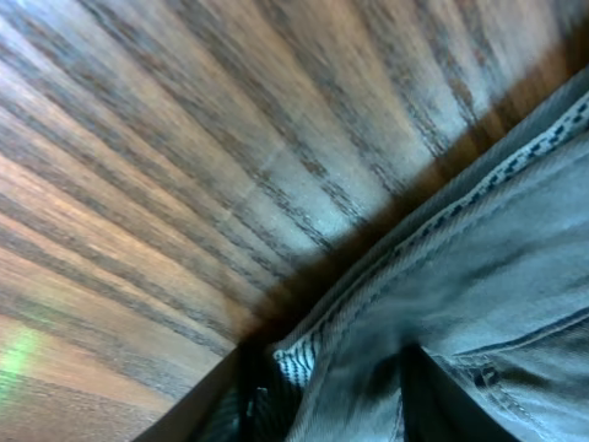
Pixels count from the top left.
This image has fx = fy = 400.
Please tell me the depth of pixel (389, 246) as seen from the camera. Measure in centimeters.
6.7 cm
please estimate depth for pixel (55, 372)
Measure in centimeters.
10.2 cm
Can you measure pixel (396, 382) to pixel (338, 276), in centimeters?
4.0 cm
Give me the range from the camera to pixel (396, 382). Measure in centimeters.
9.6 cm
